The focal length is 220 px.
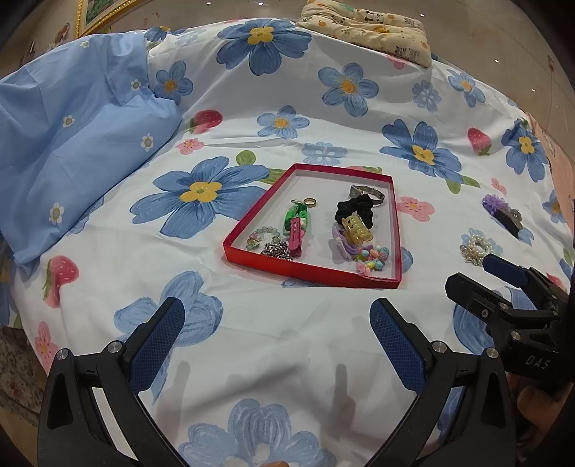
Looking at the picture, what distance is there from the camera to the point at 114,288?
8.68 inches

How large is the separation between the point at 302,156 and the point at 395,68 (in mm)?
426

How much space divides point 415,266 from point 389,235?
68mm

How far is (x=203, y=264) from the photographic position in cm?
26.8

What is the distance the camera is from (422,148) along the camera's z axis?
0.52 m

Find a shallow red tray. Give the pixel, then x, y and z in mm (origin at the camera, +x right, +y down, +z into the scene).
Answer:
(373,282), at (98, 47, 206)

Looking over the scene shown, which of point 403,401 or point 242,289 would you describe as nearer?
point 403,401

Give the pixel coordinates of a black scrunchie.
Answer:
[353, 207]

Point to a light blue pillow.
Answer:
[75, 143]

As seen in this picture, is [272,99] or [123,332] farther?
[272,99]

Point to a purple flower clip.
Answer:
(493, 202)

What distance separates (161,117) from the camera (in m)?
0.52

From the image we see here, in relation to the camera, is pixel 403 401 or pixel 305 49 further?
pixel 305 49

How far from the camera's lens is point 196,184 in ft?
1.40

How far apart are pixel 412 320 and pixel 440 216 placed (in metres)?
0.26

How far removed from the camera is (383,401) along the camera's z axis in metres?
0.11

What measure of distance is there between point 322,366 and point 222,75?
2.349 ft

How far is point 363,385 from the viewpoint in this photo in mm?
124

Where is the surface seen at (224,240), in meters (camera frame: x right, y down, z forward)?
(-0.065, 0.005, 0.272)

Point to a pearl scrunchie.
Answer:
(475, 247)

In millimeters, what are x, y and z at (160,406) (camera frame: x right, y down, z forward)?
(-88, 127, 112)

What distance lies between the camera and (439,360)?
0.176 feet

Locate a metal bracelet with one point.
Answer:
(370,192)
